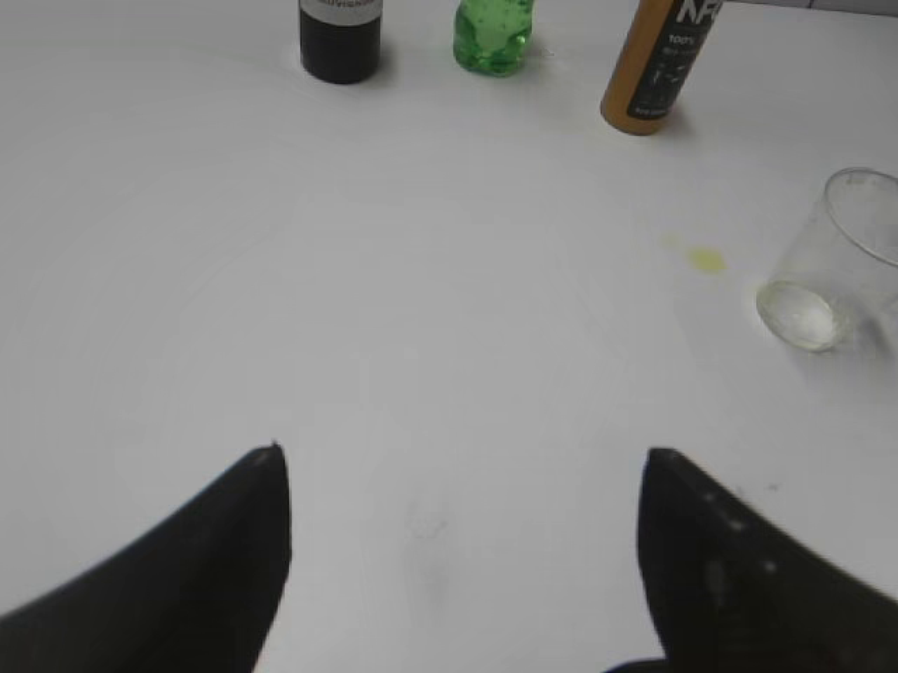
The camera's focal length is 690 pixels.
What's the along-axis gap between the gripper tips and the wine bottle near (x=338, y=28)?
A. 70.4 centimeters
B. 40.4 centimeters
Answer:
B
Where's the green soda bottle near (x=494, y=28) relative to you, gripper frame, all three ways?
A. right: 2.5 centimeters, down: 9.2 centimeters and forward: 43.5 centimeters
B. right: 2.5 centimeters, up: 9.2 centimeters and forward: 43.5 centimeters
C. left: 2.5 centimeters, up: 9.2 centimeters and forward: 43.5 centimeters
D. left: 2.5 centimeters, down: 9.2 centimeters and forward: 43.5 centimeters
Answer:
B
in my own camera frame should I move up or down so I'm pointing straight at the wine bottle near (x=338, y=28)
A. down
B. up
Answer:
B
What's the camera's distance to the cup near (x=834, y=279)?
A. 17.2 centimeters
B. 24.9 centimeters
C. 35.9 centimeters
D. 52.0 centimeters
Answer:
C
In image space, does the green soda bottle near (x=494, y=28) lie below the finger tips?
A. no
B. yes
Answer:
A
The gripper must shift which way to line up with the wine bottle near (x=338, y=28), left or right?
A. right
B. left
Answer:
B
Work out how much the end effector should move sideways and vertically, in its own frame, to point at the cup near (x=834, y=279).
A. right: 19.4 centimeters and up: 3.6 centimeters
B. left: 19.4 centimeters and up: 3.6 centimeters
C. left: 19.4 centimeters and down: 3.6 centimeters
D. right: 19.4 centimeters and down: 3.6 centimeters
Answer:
D
